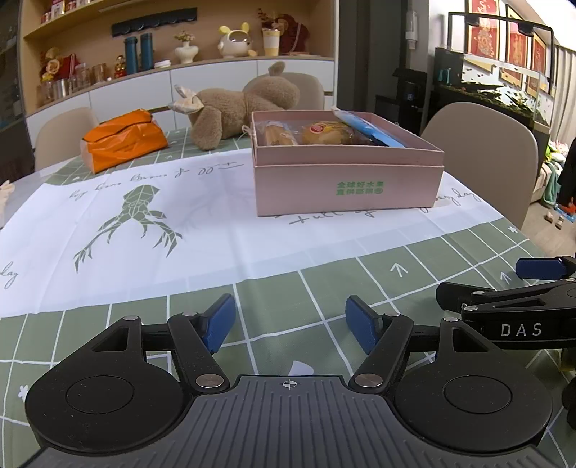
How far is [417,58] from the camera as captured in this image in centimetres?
168.3

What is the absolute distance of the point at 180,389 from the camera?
0.06 meters

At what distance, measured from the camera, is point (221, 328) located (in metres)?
0.11

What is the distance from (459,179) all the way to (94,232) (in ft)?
2.63

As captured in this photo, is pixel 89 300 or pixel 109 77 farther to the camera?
pixel 109 77

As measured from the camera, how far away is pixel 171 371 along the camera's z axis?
0.12 metres

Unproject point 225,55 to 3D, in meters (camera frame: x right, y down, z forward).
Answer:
(-0.320, -0.937, 1.127)

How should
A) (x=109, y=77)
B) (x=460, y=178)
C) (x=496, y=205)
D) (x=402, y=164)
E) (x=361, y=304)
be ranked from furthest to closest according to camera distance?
(x=109, y=77), (x=460, y=178), (x=496, y=205), (x=402, y=164), (x=361, y=304)

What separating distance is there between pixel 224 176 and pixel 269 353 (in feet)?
0.82

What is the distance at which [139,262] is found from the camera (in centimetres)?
19.7

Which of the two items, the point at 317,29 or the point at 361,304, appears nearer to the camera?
the point at 361,304

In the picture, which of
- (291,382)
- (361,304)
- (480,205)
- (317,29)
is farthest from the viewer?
(317,29)

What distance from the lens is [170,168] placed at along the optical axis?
0.36 meters

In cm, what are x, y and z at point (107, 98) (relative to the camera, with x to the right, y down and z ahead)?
(-82.4, -64.0, 90.5)

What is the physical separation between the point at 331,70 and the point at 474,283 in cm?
136.1

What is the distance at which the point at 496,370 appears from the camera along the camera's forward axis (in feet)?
0.17

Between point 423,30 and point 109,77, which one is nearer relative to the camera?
point 109,77

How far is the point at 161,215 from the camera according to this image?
10.08 inches

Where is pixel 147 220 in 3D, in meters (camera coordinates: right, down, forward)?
(-0.143, -0.018, 0.248)

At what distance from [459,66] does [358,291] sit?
7.503ft

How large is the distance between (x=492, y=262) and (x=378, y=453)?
23.6cm

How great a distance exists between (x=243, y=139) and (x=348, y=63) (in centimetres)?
283.6

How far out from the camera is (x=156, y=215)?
10.08 inches
